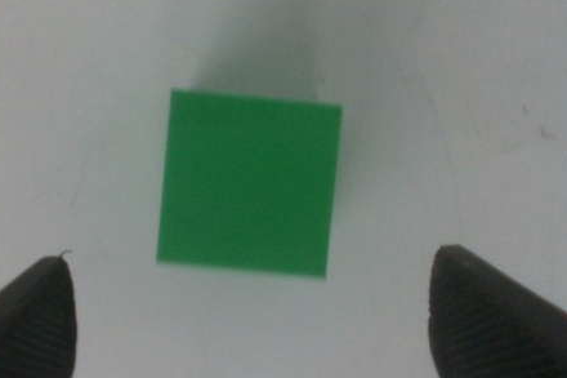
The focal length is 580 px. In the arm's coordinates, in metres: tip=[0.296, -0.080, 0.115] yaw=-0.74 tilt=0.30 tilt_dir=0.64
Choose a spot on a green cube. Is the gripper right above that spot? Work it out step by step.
Green cube: at (251, 183)
Where the gripper would land: (236, 239)
Gap right in the image ≈ 0.005 m
Gap up in the image ≈ 0.017 m
Image right, in the arm's axes = (cos(yaw), sin(yaw)) = (cos(-0.74), sin(-0.74)) = (0.738, -0.674)
Image up, in the arm's axes = (-sin(yaw), cos(yaw)) = (0.674, 0.738)
Move = gap right × image right + gap up × image up = 0.005 × (0.738, -0.674) + 0.017 × (0.674, 0.738) = (0.015, 0.009) m
New position = tip + move = (0.296, -0.080) + (0.015, 0.009) = (0.311, -0.071) m
Distance to move = √(0.015² + 0.009²) = 0.017 m
Lined up (within 0.02 m)? 0.017 < 0.02, so yes
